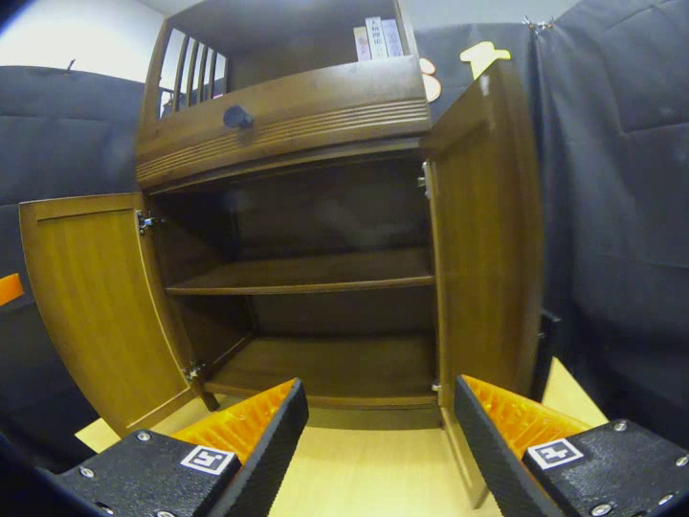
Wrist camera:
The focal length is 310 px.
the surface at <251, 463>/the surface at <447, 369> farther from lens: surface at <447, 369>
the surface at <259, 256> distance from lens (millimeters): 844
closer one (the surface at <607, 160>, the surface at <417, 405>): surface at <417, 405>
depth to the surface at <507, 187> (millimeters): 159
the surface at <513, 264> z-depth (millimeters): 170
